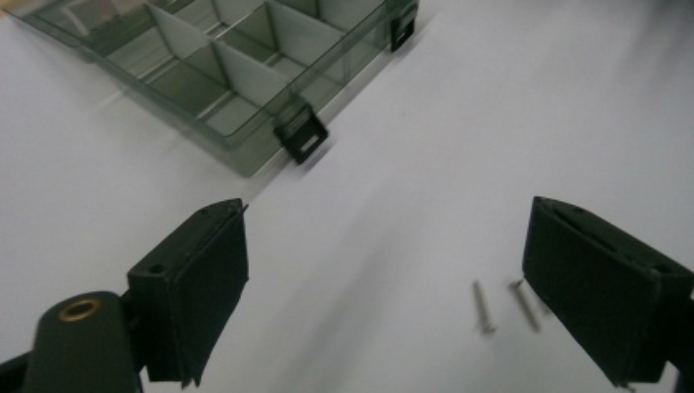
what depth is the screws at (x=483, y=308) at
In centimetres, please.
16.7 cm
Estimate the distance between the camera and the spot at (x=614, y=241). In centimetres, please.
7.1 cm
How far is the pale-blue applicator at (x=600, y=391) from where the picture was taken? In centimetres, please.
not in view
